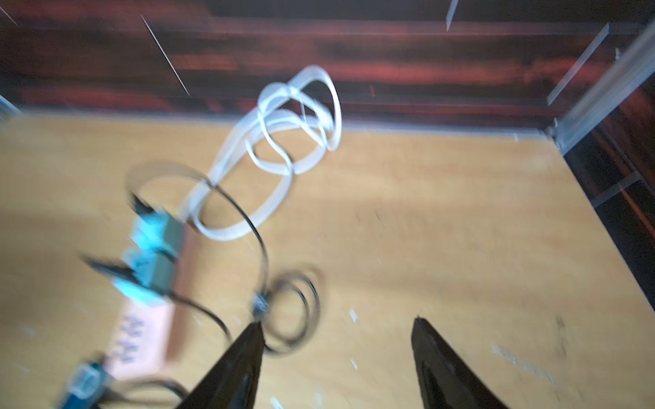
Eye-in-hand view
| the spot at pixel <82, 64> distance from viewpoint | 41.5 centimeters |
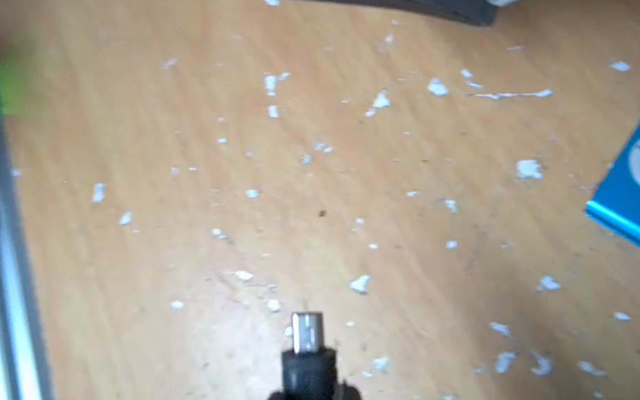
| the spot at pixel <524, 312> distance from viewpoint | 17.9 centimeters |
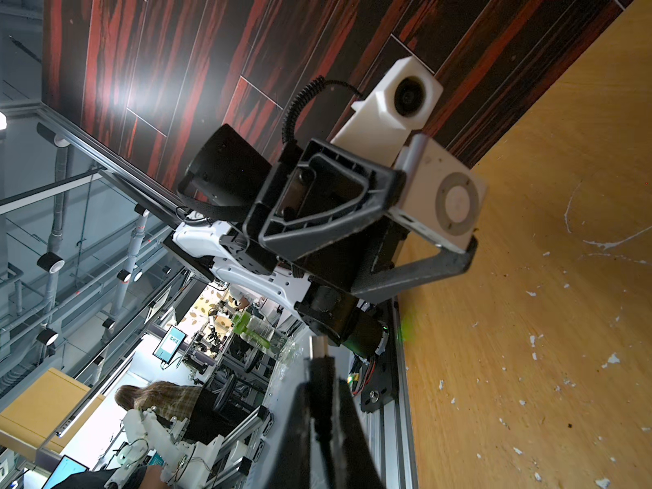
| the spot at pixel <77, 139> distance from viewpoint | 68.8 centimeters |
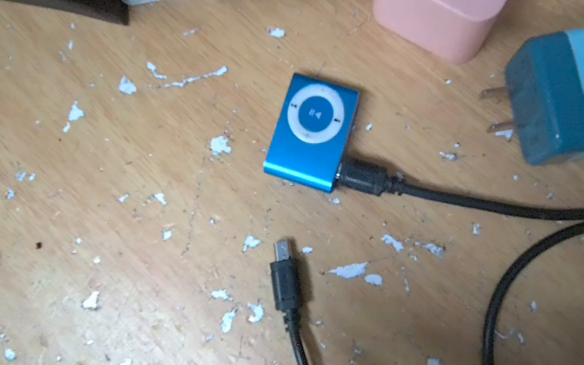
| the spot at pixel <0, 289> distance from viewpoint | 18.3 centimeters |
